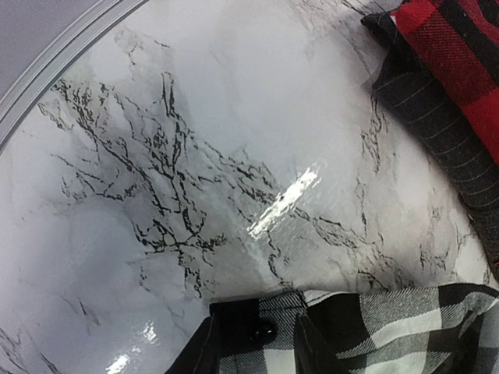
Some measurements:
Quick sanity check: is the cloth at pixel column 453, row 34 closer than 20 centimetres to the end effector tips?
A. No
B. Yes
B. Yes
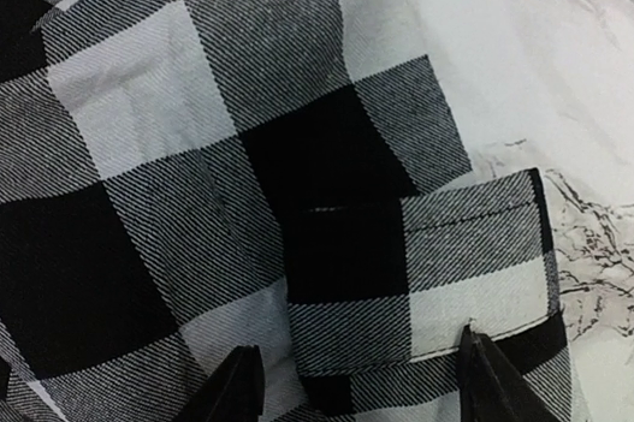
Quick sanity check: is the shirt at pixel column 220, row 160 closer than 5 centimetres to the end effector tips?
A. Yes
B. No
B. No
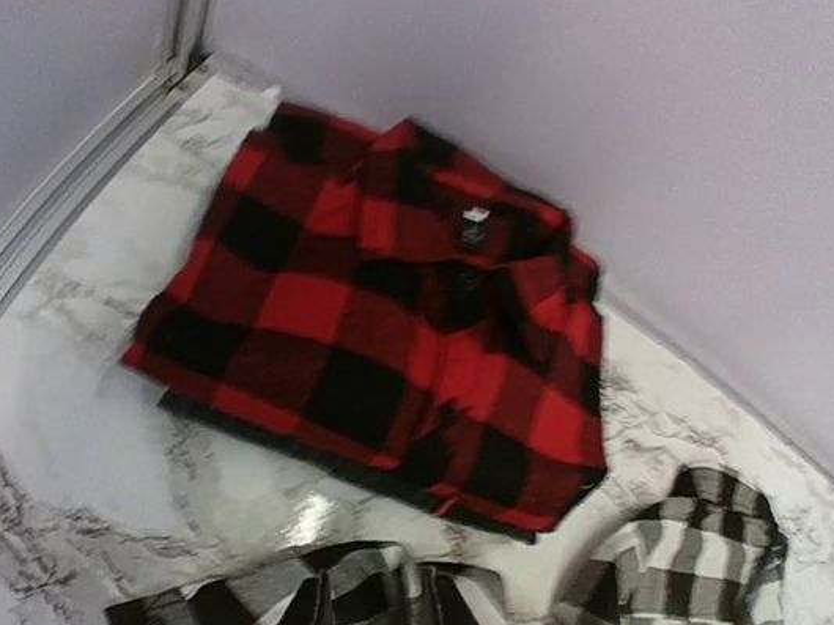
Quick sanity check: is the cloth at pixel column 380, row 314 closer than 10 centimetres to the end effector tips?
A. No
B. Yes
A. No
